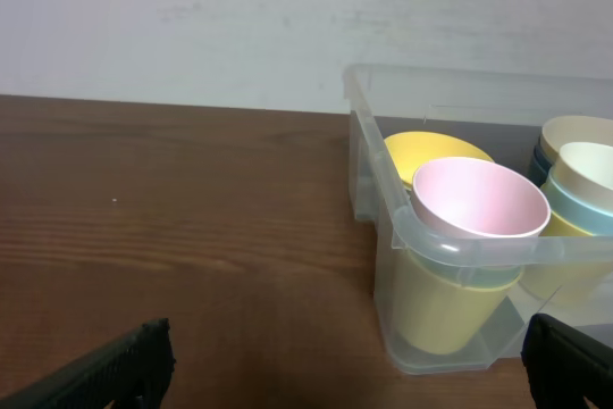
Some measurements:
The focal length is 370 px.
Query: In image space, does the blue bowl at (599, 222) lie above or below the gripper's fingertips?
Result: above
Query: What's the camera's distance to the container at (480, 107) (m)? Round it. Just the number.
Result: 0.42
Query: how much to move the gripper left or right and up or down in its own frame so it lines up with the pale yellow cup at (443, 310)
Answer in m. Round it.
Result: right 0.06, down 0.08
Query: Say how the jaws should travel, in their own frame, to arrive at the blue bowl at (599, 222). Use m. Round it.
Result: right 0.18, down 0.05, forward 0.15
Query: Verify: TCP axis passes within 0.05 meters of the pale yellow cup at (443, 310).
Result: no
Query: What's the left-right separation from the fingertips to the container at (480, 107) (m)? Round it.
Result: right 0.16
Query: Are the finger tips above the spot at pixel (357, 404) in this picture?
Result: yes
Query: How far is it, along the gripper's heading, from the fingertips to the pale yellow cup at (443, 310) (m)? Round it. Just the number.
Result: 0.10
